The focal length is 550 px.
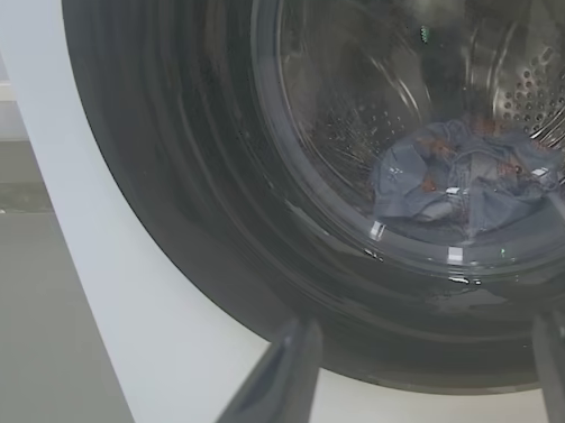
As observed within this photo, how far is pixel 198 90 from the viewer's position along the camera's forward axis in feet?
1.24

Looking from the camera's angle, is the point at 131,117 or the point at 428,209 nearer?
the point at 131,117

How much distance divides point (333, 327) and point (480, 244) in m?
0.14

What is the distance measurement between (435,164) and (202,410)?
0.30 m

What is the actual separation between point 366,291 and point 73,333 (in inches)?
26.06

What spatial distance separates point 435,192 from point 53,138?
0.27 metres

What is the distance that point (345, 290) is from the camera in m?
0.40

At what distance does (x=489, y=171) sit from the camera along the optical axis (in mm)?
448

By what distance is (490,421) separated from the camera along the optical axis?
0.48 m

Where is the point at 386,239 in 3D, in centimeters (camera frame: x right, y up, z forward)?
(8.0, -2.2, 42.7)

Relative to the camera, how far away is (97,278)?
0.47m

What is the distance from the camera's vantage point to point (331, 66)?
40.1 centimetres

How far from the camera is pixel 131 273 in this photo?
466 mm

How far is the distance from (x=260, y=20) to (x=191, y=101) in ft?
0.22

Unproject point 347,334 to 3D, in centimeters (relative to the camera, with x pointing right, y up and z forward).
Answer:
(4.7, -9.3, 41.0)

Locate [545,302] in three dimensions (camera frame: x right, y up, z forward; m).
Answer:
(0.194, -0.067, 0.377)

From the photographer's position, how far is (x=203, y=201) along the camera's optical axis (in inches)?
15.38

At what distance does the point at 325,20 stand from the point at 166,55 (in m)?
0.10

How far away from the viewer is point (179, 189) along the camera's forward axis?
38.7cm
